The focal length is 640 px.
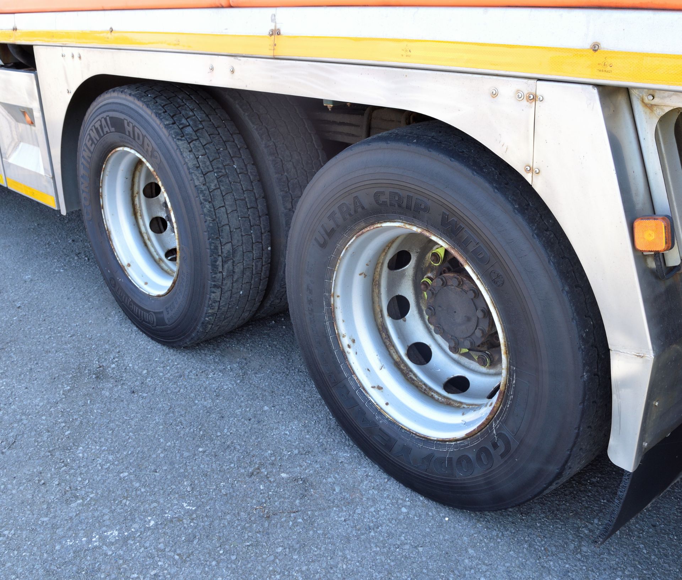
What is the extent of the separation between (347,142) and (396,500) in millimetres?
1382

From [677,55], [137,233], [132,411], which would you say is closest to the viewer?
[677,55]

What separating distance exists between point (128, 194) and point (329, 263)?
137 cm

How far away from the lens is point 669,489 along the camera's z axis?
2029 mm

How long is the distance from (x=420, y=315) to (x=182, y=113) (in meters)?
1.17

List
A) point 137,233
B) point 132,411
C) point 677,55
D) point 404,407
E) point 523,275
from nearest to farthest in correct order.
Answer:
1. point 677,55
2. point 523,275
3. point 404,407
4. point 132,411
5. point 137,233

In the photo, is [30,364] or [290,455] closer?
[290,455]

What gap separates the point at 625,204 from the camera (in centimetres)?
128

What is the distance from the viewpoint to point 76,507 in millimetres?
1984

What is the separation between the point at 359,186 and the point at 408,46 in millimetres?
429

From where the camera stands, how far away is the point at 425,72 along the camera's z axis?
4.88ft

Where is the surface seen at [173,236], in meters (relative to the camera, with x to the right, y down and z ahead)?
(-0.80, -0.25, 3.01)

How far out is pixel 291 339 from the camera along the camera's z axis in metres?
2.91

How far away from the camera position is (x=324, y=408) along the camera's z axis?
8.05ft

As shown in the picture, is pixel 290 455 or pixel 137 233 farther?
pixel 137 233

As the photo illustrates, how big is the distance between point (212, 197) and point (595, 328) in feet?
4.77

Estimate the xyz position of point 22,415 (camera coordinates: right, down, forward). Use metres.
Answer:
(-1.21, 0.48, 2.42)

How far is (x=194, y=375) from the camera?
2662 millimetres

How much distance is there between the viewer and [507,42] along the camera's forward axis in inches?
51.7

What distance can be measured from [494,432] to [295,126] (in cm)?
139

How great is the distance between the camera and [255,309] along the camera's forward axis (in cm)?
272

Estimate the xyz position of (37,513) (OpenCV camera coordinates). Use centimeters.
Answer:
(-94, 69, 196)

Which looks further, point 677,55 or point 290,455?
point 290,455
